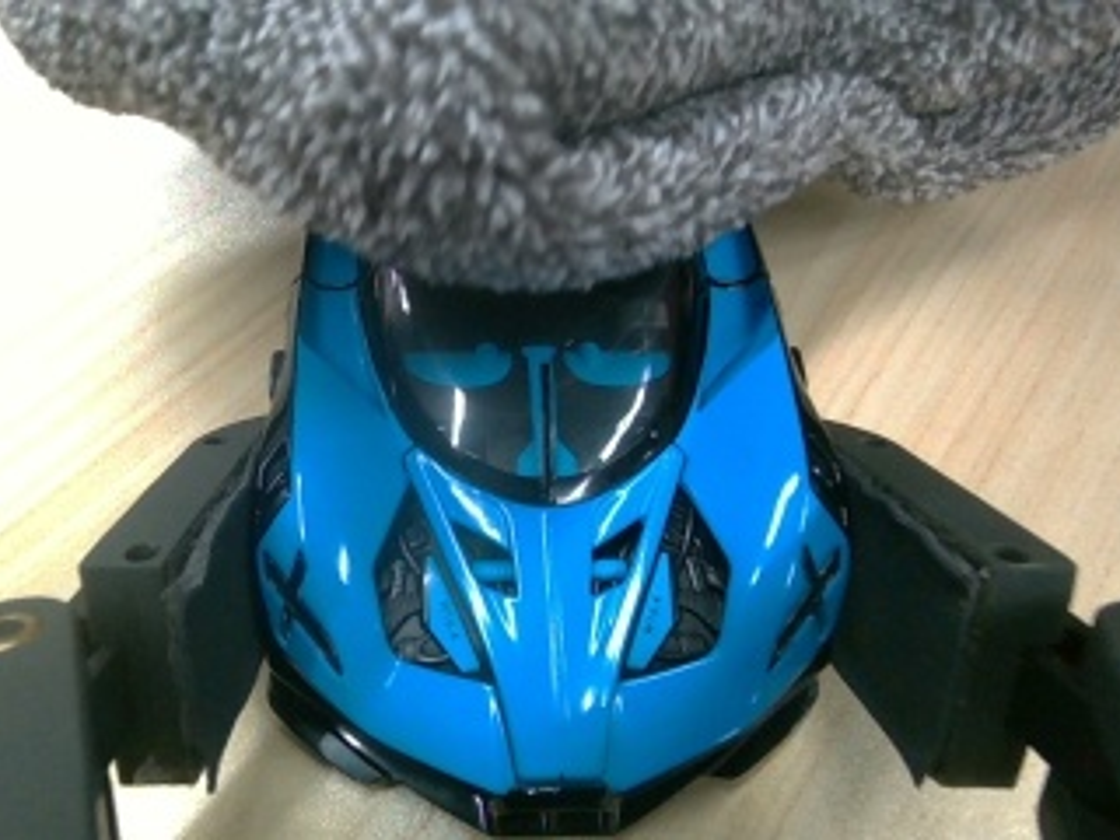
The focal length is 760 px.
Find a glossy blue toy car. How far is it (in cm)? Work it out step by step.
Position in the image: (547, 519)
Edge pixels: (256, 538), (844, 529)
Size in pixels = sqrt((844 - 256)^2 + (538 - 529)^2) = 588 px
True size: about 5.9 cm
Distance = focal length * true size / size in pixels = 760 * 5.9 / 588 = 7.6 cm
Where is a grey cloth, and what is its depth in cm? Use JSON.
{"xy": [523, 141], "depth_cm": 7.1}
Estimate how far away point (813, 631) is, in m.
0.074
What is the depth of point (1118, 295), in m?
0.131
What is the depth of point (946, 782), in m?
0.066
